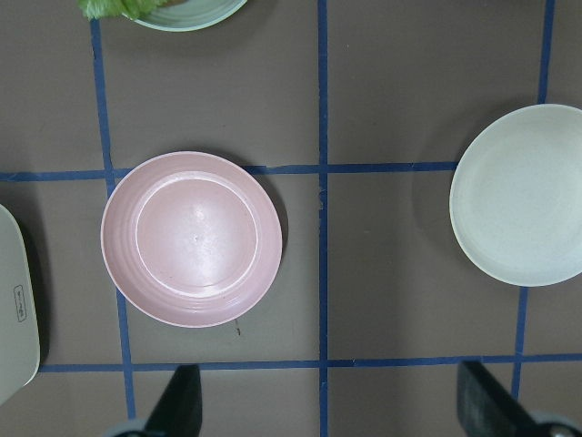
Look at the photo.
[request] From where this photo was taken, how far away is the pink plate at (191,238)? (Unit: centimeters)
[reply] 49.4 centimeters.
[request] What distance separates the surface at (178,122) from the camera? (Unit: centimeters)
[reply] 47.0 centimeters.
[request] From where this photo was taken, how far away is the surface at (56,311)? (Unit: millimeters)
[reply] 511 millimeters.
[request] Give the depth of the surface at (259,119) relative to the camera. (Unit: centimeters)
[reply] 47.0 centimeters.
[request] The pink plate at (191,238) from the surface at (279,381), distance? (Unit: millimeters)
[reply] 211 millimeters.
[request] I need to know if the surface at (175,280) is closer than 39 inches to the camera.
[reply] Yes.
